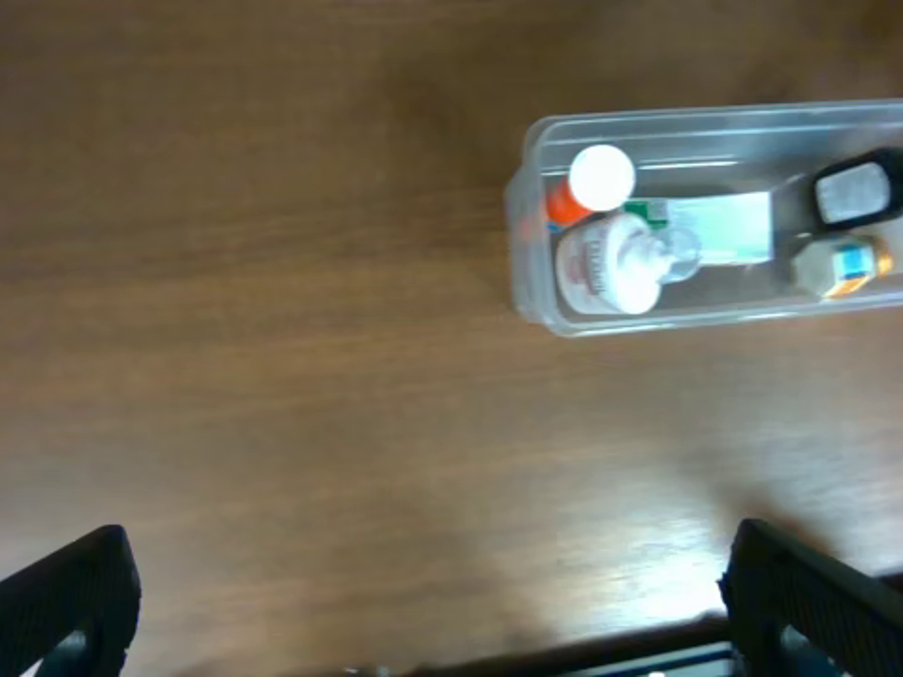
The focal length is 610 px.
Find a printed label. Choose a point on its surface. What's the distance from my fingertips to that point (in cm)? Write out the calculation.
Where the fingertips would meet: at (432, 556), depth ≈ 9.5 cm
Printed label: at (853, 190), depth ≈ 45.1 cm
Ahead = object depth - fingertip depth = 45.1 - 9.5 = 35.6 cm
Right of the fingertips ≈ 31.0 cm
Down from the fingertips ≈ -14.5 cm
Distance = sqrt(ahead^2 + right^2 + down^2) = sqrt(35.6^2 + 31.0^2 + (-14.5)^2) = 49.4 cm
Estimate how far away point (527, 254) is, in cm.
39.6
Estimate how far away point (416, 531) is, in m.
0.453
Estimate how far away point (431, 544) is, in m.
0.455
